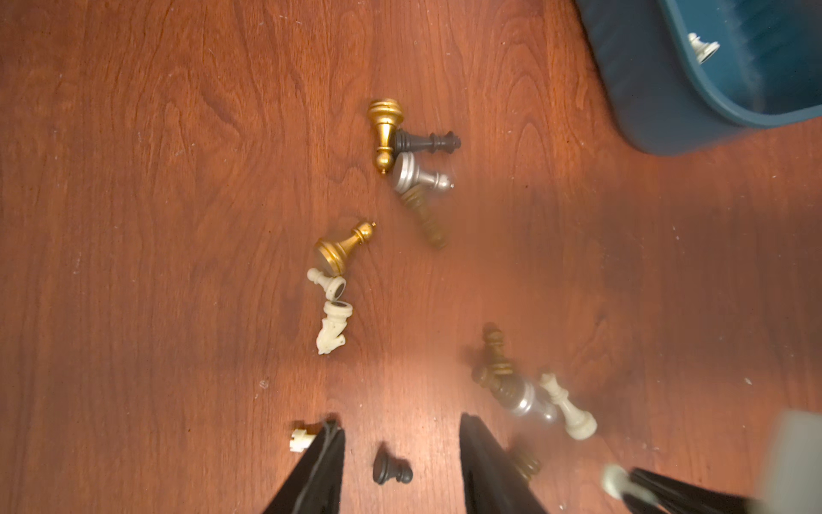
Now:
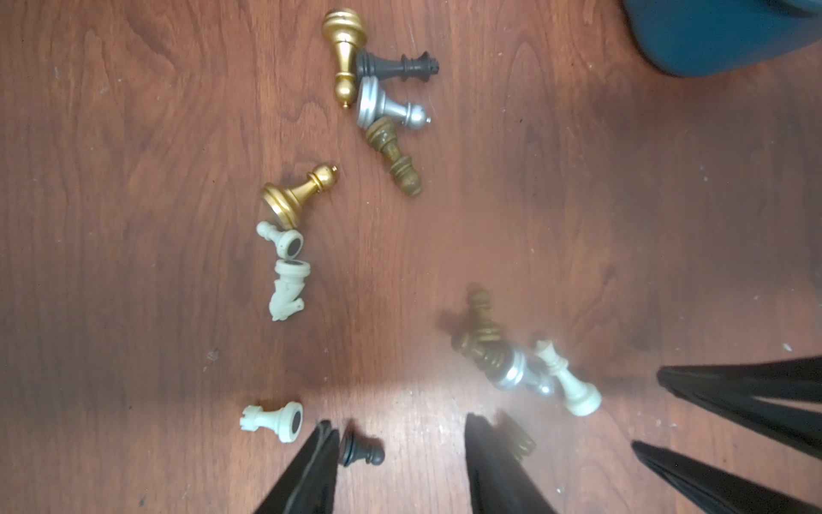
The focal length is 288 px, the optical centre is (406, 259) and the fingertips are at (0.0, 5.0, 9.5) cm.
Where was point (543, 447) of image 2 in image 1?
[548, 467]
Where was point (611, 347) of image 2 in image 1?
[603, 380]
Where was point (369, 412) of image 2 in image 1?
[398, 435]
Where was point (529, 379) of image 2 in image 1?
[537, 407]
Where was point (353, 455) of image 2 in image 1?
[388, 475]
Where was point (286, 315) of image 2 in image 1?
[330, 349]
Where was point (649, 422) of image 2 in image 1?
[636, 446]
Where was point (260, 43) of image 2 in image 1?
[313, 117]
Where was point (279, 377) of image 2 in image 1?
[321, 404]
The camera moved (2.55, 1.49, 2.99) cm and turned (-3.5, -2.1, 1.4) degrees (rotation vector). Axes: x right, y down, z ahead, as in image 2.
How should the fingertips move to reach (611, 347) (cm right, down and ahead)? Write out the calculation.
Same point in image 1: (603, 380)
Lens distortion: small, but non-square pixels can throw off triangulation
Estimated depth ≈ 18.0 cm
Right of the camera ≈ 12.9 cm
Down from the camera ≈ 5.2 cm
From the fingertips = (right, down, depth) - fingertips = (12.9, 5.2, 18.0) - (0.0, 5.0, 9.5) = (12.9, 0.2, 8.5) cm
Between the fingers? no
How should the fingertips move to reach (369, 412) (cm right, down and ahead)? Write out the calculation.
Same point in image 1: (398, 435)
Lens distortion: small
Corrected for the turn = (398, 435) rotated by (3.5, 2.1, -1.4) degrees = (413, 412)
Parallax in x = 413 - 369 = 44 px
Pixels from centre = 413 - 406 = 7 px
Depth = (focal length * move right - pixels from centre * move ahead) / parallax = (288 * 2.55 - 7 * 2.99) / 44 = (734.4 - 20.93) / 44 = 713.47 / 44 = 16.2 cm
Right of the camera ≈ -2.1 cm
Down from the camera ≈ 8.1 cm
From the fingertips = (right, down, depth) - fingertips = (-2.1, 8.1, 16.2) - (0.0, 5.0, 9.5) = (-2.1, 3.1, 6.7) cm
Between the fingers? no
